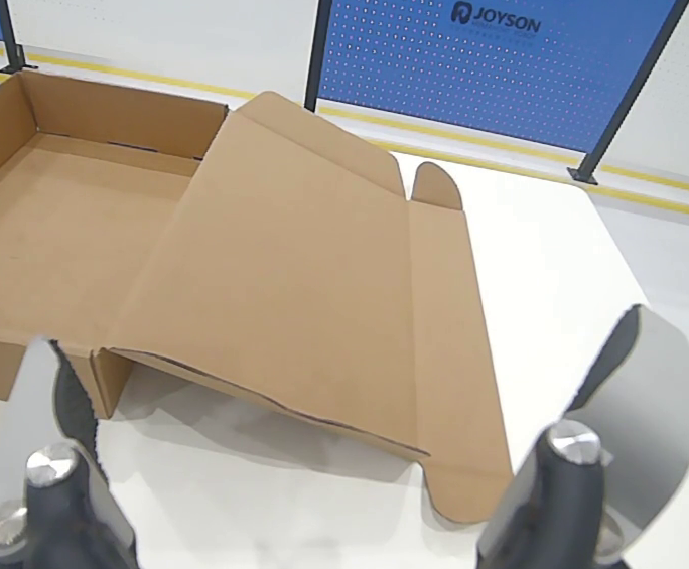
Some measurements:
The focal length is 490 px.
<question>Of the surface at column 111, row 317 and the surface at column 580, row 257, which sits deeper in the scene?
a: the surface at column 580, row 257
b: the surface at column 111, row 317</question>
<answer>a</answer>
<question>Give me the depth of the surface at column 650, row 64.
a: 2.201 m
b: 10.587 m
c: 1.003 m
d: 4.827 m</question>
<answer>a</answer>
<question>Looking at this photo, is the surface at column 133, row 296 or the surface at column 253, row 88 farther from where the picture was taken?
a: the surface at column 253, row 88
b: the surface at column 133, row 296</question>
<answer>a</answer>
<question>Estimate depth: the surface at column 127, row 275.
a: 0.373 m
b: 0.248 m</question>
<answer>a</answer>
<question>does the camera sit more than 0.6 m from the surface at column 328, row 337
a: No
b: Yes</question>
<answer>a</answer>
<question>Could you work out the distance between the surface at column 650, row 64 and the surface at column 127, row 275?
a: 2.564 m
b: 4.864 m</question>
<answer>a</answer>
